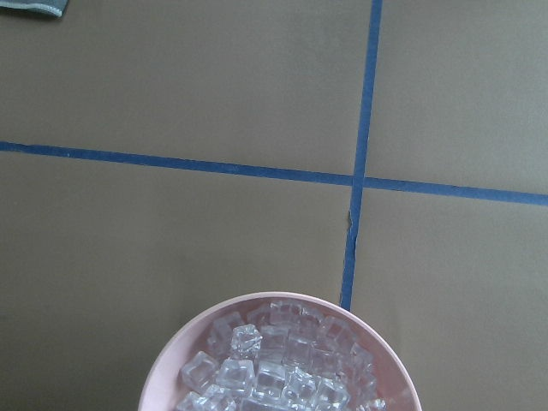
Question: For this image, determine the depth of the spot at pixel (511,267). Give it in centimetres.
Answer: About 36.3 cm.

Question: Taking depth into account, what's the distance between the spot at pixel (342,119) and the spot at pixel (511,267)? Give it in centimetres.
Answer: Roughly 20.8 cm in a straight line.

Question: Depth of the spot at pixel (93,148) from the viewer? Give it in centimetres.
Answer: About 40.0 cm from the camera.

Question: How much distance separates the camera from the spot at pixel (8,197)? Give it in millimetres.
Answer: That's 403 mm.

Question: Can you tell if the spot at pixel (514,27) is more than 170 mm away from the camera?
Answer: Yes

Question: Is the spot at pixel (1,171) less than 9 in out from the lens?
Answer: No

